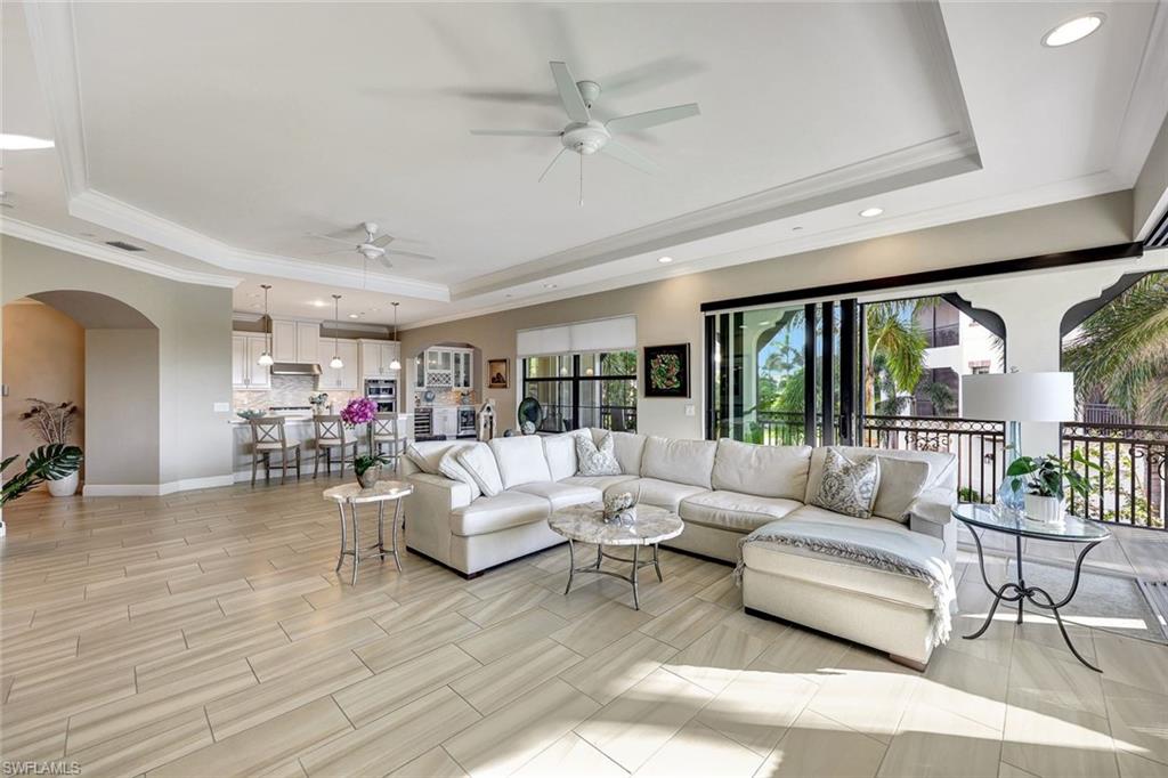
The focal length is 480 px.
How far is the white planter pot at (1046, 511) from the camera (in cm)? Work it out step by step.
Opposite edges: (1024, 509), (1064, 509)
Actual size ≈ 21.2 cm
Size in pixels = 1064 - 1024 = 40 px
Depth = focal length * actual size / size in pixels = 480 * 21.2 / 40 = 254.4 cm
